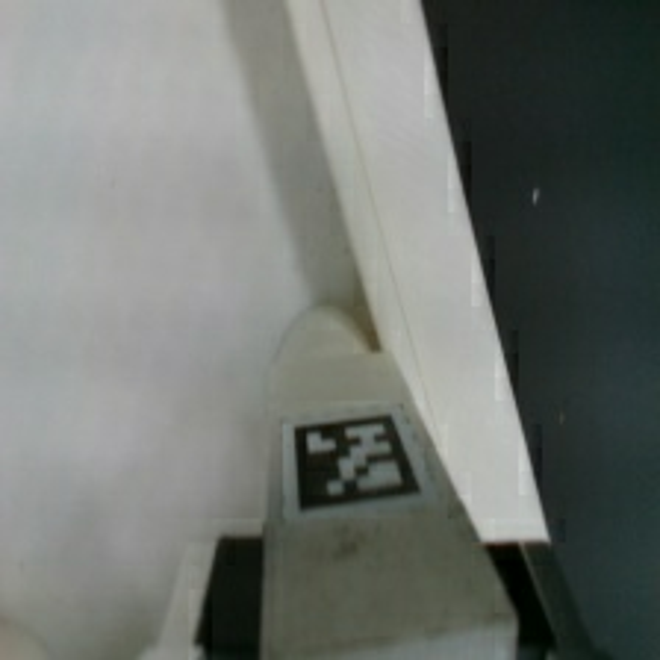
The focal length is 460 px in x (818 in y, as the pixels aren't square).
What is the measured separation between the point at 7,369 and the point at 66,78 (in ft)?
0.167

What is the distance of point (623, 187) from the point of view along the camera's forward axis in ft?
0.496

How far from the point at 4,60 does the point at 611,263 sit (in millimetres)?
185

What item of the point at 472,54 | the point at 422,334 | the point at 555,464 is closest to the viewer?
the point at 422,334

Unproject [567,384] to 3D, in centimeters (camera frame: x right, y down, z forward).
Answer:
(7.9, 1.1, 15.8)

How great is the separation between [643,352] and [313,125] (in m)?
0.121

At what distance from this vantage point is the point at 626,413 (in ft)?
0.531

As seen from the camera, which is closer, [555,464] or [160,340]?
[160,340]

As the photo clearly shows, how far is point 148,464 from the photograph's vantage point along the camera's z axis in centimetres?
14.3

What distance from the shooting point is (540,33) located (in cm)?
14.2

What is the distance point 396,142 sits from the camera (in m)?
0.113

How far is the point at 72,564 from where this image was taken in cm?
14.5

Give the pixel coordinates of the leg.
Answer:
[360,458]

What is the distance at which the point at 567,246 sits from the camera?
15.2 centimetres

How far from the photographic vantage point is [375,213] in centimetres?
11.4

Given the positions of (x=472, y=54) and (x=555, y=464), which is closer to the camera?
(x=472, y=54)

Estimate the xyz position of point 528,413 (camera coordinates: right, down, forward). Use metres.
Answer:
(0.065, 0.017, 0.158)

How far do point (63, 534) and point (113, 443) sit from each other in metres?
0.023
